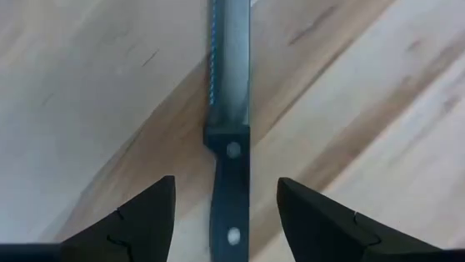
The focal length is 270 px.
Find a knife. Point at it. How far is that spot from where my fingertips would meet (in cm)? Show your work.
Where the fingertips would meet: at (227, 193), depth ≈ 11.0 cm
Knife: at (227, 130), depth ≈ 11.9 cm
Forward = object depth - fingertip depth = 11.9 - 11.0 = 0.9 cm
Right of the fingertips ≈ 0.1 cm
Down from the fingertips ≈ -2.6 cm
Total distance = √(forward² + right² + down²) = √(0.9² + 0.1² + (-2.6)²) = 2.8 cm
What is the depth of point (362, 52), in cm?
12.7
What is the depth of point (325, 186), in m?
0.142
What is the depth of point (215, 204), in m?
0.126
